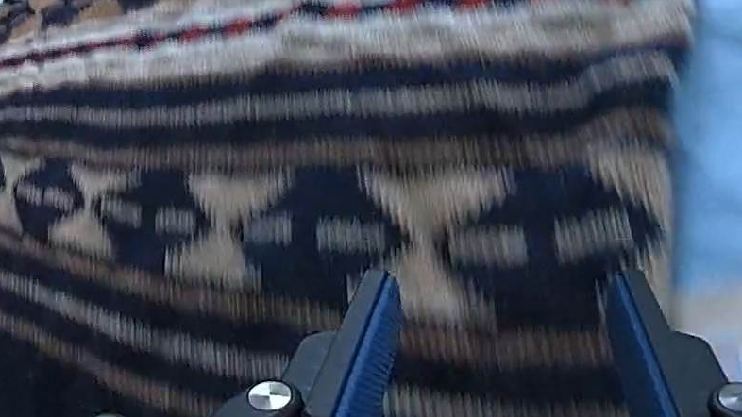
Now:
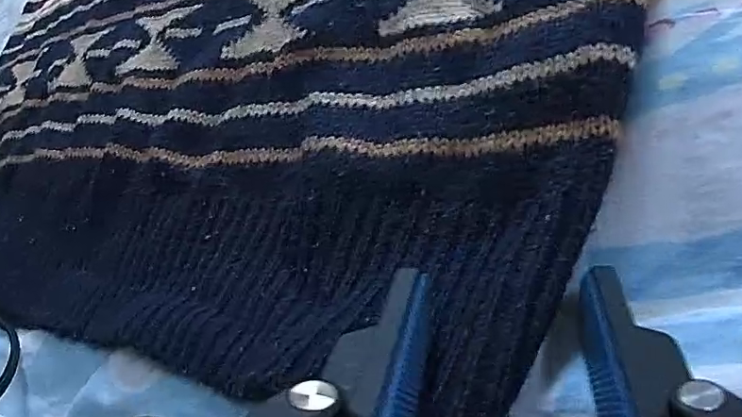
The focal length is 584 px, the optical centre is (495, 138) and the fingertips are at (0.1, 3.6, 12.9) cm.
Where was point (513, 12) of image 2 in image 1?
[506, 322]
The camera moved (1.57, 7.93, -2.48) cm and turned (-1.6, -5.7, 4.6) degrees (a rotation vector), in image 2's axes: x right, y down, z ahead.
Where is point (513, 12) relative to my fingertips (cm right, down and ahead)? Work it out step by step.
Same point in image 1: (506, 322)
Lens distortion: small
Without the rotation = (506, 322) rotated by (1.6, 5.7, -4.6) degrees = (578, 302)
Disparity in y = 302 - 12 = 290 px
Pixels from centre = 302 - 138 = 164 px
Depth = (focal length * move down - pixels from centre * move ahead) / disparity = (584 * 7.93 - 164 * (-2.48)) / 290 = (4631.12 - (-406.72)) / 290 = 5037.84 / 290 = 17.4 cm
Right of the camera = (x - centre x) * depth / focal length = (513 - 495) * 17.4 / 584 = 0.5 cm
Down from the camera = (y - centre y) * depth / focal length = (12 - 138) * 17.4 / 584 = -3.8 cm
Offset = (right, down, depth) - fingertips = (0.5, -3.8, 17.4) - (0.1, 3.6, 12.9) = (0.4, -7.4, 4.5) cm
Between the fingers? no
